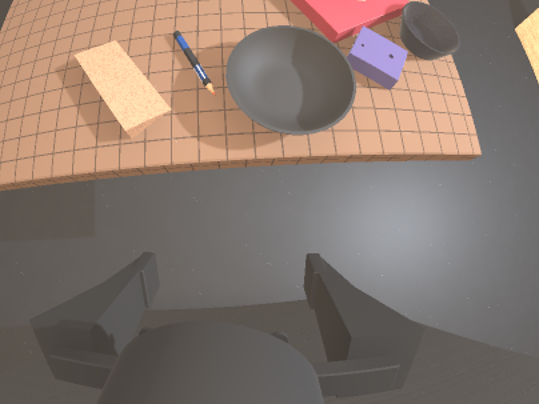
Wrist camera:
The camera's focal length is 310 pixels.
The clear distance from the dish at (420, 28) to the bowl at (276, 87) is 10.6 cm.
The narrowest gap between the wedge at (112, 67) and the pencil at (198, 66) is 4.1 cm.
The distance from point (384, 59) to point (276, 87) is 12.8 cm.
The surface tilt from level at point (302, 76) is 1 degree.
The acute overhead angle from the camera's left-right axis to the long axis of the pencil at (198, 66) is 60 degrees.
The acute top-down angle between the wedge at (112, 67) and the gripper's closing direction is 51 degrees.
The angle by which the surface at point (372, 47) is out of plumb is 90 degrees.
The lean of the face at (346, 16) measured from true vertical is 90 degrees.
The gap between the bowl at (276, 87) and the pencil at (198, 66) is 2.4 cm.
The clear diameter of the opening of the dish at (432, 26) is 8.2 cm.
